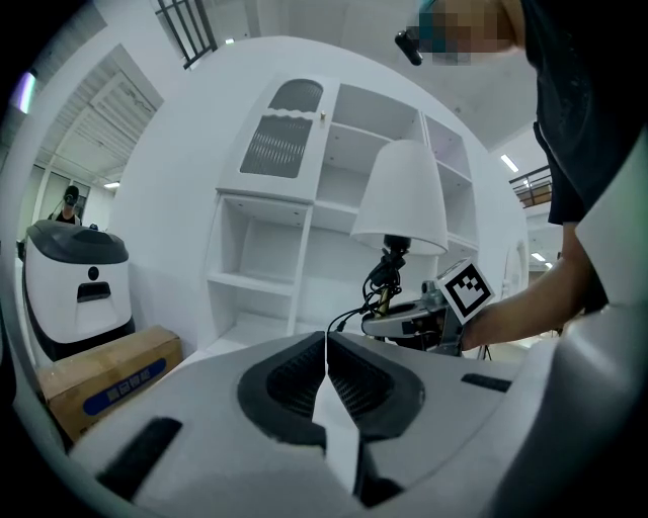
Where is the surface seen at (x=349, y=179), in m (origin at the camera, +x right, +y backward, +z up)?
(0.120, -0.681, 0.375)

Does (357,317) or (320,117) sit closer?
(320,117)

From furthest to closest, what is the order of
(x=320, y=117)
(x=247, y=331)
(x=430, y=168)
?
1. (x=247, y=331)
2. (x=320, y=117)
3. (x=430, y=168)

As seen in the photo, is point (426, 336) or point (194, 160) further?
point (194, 160)

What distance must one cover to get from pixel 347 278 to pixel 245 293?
44.6 cm

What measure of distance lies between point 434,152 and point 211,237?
1.193 meters

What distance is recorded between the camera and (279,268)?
0.617m

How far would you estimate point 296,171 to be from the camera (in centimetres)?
39.2

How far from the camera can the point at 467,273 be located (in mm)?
150

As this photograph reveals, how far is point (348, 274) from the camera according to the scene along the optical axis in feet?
2.183

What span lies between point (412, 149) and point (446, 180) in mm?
612

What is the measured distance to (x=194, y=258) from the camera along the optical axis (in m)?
0.587

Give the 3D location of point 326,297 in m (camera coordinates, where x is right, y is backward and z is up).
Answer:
(0.008, -0.651, -0.176)

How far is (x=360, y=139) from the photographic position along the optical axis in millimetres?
472

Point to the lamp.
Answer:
[404, 197]

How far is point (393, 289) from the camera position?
0.217m

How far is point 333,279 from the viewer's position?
65.8 cm

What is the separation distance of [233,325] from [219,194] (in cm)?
50.3
